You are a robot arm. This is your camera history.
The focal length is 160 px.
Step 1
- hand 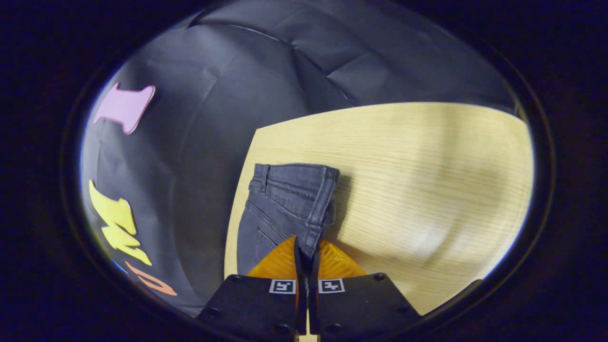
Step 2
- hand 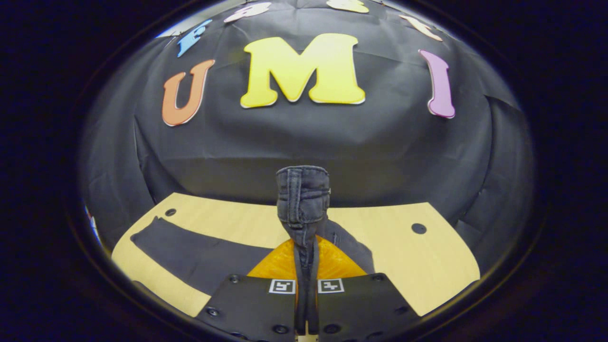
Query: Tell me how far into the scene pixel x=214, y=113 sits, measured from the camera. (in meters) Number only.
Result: 0.410
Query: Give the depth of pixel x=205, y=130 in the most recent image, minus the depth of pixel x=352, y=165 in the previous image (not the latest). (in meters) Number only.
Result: 0.303
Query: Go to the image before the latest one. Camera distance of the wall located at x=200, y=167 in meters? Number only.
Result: 0.346
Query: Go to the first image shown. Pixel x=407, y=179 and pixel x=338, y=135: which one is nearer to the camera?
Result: pixel x=407, y=179
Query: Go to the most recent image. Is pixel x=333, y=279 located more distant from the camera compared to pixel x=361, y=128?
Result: No.
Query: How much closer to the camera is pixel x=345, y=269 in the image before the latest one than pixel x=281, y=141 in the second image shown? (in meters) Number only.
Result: 0.344
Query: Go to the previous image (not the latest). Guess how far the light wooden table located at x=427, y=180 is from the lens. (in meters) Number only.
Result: 0.081
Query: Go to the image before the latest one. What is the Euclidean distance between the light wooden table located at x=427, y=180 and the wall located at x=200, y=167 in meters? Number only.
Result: 0.459
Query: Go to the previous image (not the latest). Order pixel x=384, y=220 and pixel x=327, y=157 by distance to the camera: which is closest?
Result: pixel x=384, y=220
